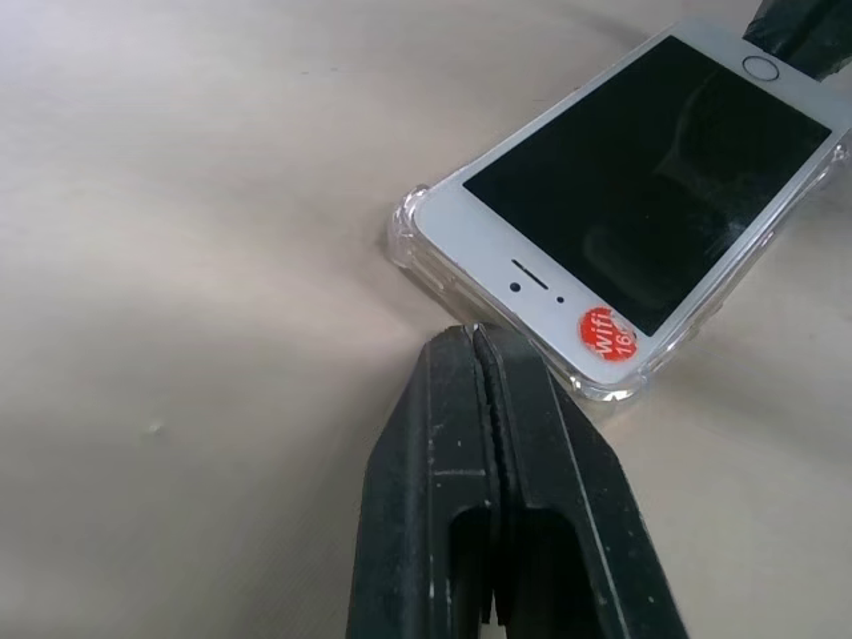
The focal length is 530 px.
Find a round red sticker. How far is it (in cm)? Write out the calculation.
Position in the image: (609, 334)
Endpoints: (583, 314), (630, 358)
Size in the image = sqrt((630 - 583)^2 + (358 - 314)^2) = 64 px
True size: about 1.2 cm
Depth = focal length * true size / size in the image = 530 * 1.2 / 64 = 9.9 cm
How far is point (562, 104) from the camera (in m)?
0.130
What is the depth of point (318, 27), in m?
0.145
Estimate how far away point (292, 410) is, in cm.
9.3
